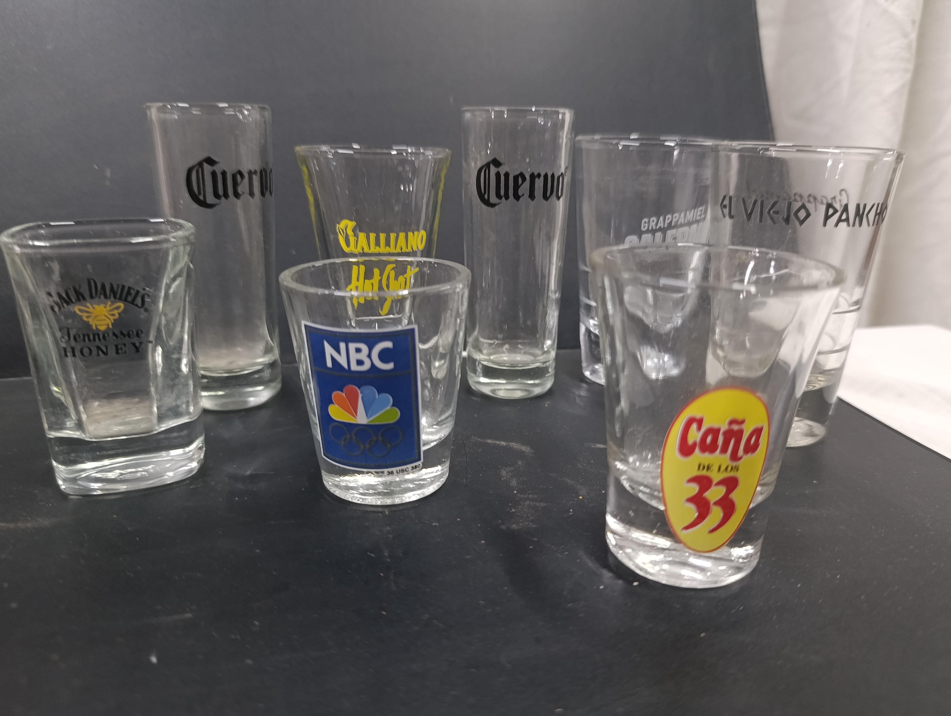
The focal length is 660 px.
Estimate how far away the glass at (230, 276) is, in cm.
24.0
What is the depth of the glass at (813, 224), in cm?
22.3
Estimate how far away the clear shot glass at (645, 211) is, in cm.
26.9
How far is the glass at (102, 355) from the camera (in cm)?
19.3
